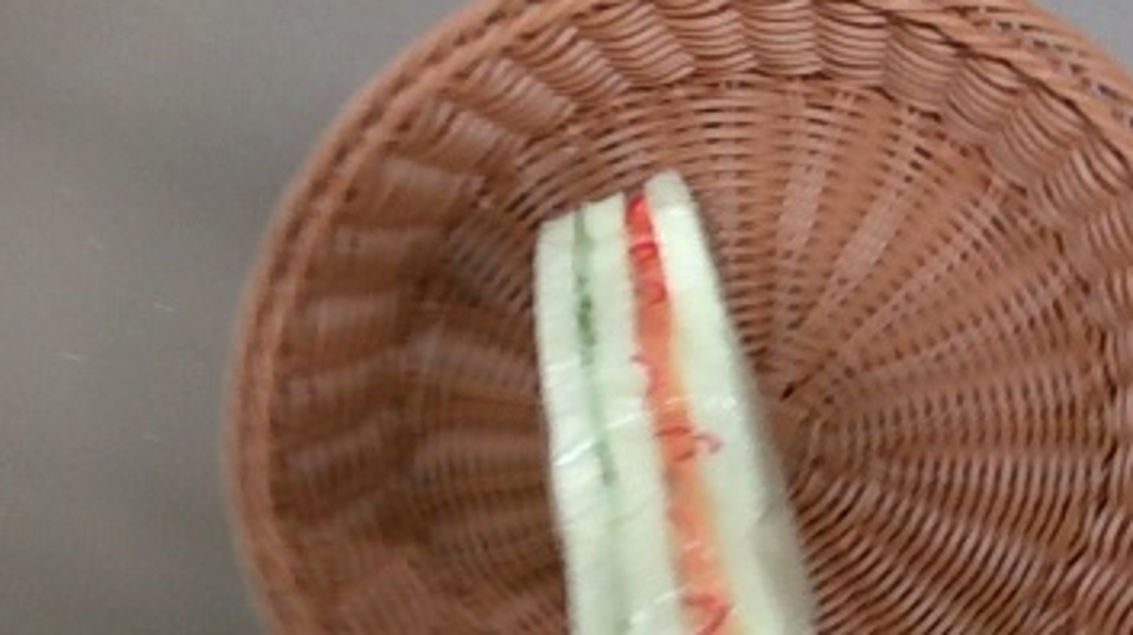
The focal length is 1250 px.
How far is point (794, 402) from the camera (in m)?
0.38
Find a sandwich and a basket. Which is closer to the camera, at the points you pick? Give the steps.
Sandwich: at (659, 469), depth ≈ 30.0 cm
Basket: at (1067, 168), depth ≈ 34.7 cm
Compare the depths: 30.0 < 34.7
Closer: sandwich
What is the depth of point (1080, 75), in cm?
31.8
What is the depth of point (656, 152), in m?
0.37
